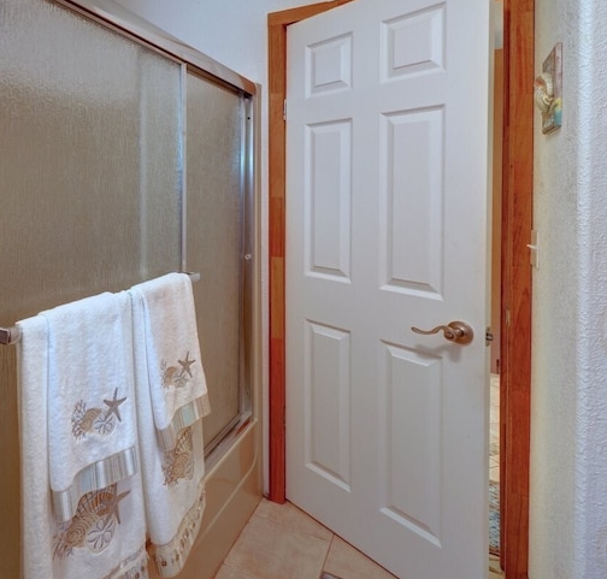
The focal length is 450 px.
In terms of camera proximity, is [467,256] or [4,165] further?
[467,256]

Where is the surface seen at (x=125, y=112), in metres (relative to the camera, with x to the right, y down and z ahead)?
(-0.43, -0.43, 1.07)

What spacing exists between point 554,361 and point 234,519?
1.19 meters

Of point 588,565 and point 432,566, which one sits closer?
point 588,565

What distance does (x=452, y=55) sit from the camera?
121 cm

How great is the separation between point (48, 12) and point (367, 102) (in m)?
0.90

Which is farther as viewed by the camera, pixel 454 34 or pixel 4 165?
pixel 454 34

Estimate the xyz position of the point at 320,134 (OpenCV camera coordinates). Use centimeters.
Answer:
(6, -55, 156)

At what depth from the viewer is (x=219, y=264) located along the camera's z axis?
1.57 m

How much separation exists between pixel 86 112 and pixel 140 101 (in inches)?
7.7

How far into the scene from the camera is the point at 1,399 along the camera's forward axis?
2.79 feet

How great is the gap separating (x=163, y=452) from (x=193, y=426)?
0.17 m

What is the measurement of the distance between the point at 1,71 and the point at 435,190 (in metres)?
1.05

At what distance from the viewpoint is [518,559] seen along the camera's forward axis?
1.45 metres

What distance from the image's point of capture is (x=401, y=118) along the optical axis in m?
1.33

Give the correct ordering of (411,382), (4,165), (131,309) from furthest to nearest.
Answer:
(411,382) > (131,309) > (4,165)

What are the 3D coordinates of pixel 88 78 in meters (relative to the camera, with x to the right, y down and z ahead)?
(-0.47, -0.46, 0.96)

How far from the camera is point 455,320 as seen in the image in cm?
128

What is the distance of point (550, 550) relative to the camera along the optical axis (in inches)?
44.0

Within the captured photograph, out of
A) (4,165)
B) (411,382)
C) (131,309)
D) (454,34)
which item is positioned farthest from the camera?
(411,382)

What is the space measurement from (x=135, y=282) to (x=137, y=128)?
0.39m

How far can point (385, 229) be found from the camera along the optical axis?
141 cm

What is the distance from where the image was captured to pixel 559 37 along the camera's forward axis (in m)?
0.98
